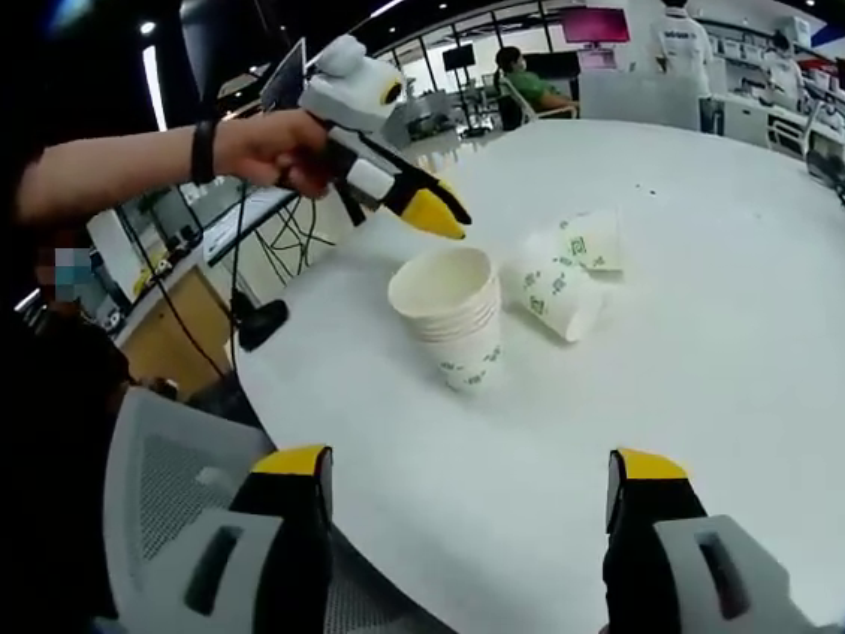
> What's the distance from my viewpoint to the white paper cup seen at (548, 283)?
roughly 25.9 cm
> Longest side of the white paper cup seen at (548, 283) — how long?
roughly 9.0 cm
> will need to grip the white paper cup seen at (548, 283), how wide is it
roughly 5.9 cm
